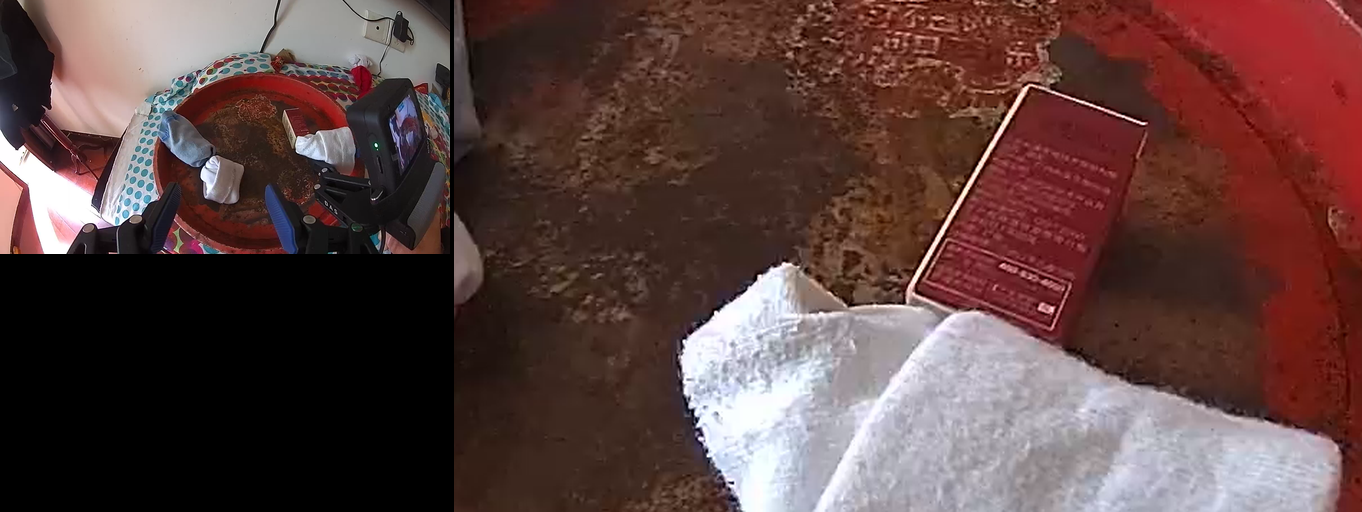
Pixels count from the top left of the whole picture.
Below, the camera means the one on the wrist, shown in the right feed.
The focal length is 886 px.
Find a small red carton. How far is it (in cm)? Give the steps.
Position in the image: (1032, 218)
Edge pixels: (965, 184), (1106, 242)
Apparent span = √((1106 - 965)² + (242 - 184)²) = 152 px
True span ≈ 2.9 cm
Distance = focal length · true span / apparent span = 886 · 2.9 / 152 = 16.9 cm
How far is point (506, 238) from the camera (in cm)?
18.2
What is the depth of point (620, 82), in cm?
21.6
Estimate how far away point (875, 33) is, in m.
0.236
